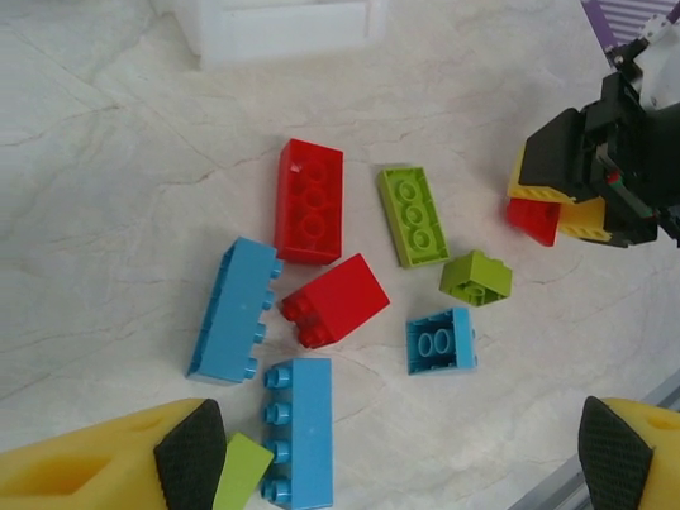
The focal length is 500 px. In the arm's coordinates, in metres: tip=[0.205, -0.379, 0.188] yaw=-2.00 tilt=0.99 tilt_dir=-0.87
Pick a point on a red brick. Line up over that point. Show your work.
Red brick: pixel (535, 220)
Spot straight below the gripper: (196, 441)
Error right in the picture ≈ 0.203 m
Error up in the picture ≈ 0.148 m
Picture right, in the arm's axes = (cos(yaw), sin(yaw)) = (cos(-2.00), sin(-2.00)) = (-0.416, -0.909)
Picture up, in the arm's axes = (-sin(yaw), cos(yaw)) = (0.909, -0.416)
Move = error right × picture right + error up × picture up = 0.203 × (-0.416, -0.909) + 0.148 × (0.909, -0.416) = (0.050, -0.246) m
New position = tip + move = (0.205, -0.379) + (0.050, -0.246) = (0.255, -0.625) m
Length of the move = √(0.050² + (-0.246)²) = 0.251 m
Lined up to begin with (within 0.02 m)? 0.251 ≥ 0.02, so no
